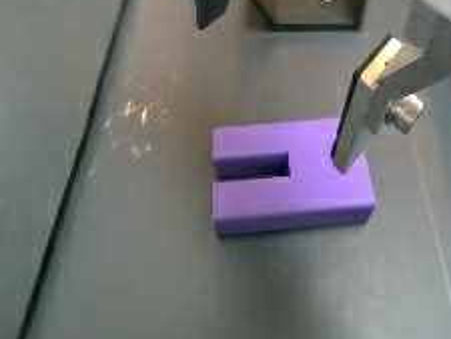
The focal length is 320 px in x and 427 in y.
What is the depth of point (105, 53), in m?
0.270
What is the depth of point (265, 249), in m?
0.202
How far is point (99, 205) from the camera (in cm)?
21.9
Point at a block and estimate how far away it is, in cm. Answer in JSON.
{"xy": [249, 163], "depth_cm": 21.4}
